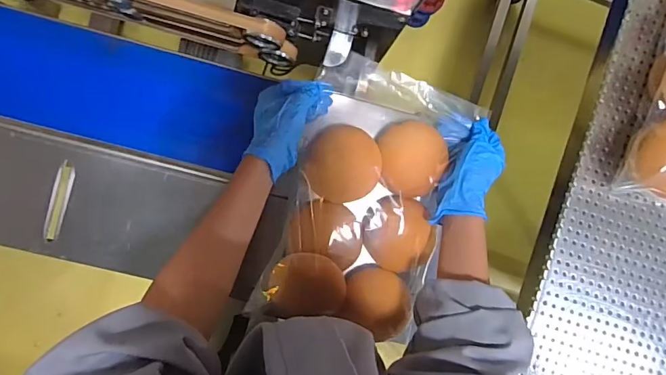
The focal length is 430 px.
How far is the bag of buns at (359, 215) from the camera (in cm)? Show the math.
Edges: (361, 55), (257, 317)
Physical span ≈ 36.3 cm
Span in pixels = √((361 − 257)² + (317 − 55)²) = 282 px
Distance from the camera = focal length × physical span ÷ span in pixels = 430 × 36.3 ÷ 282 = 55.4 cm
